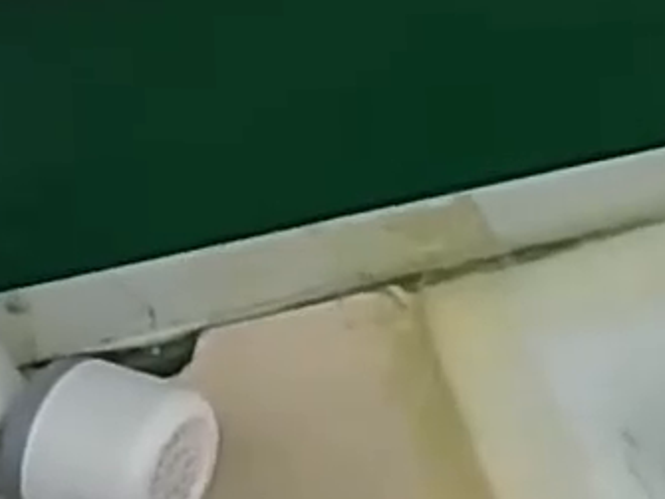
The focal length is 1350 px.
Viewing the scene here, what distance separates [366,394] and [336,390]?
0.038ft

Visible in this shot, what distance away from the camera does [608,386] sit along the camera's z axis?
48.1 centimetres

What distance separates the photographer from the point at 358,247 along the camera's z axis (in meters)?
0.55

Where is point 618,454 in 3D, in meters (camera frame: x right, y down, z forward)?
(0.100, 0.072, 0.468)

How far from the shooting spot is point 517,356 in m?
0.49

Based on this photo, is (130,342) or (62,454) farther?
(130,342)

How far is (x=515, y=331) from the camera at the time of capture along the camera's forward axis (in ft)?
1.63

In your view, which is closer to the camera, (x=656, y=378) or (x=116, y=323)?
(x=656, y=378)

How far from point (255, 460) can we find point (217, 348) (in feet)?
0.17

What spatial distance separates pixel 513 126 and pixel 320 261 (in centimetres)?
19.8

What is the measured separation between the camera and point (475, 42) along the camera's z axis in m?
0.73

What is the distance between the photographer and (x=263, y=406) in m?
0.50

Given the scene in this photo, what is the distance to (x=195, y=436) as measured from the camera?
464 millimetres

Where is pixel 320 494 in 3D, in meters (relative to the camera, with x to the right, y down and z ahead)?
(-0.004, 0.086, 0.475)

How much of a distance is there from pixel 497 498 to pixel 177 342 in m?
0.14

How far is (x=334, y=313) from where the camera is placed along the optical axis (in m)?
0.52

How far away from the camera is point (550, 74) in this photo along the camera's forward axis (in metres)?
0.71

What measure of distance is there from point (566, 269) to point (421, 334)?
61 millimetres

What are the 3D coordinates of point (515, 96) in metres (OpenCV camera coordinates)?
(0.096, -0.080, 0.703)

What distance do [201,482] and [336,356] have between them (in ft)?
0.23

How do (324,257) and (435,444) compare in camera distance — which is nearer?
(435,444)
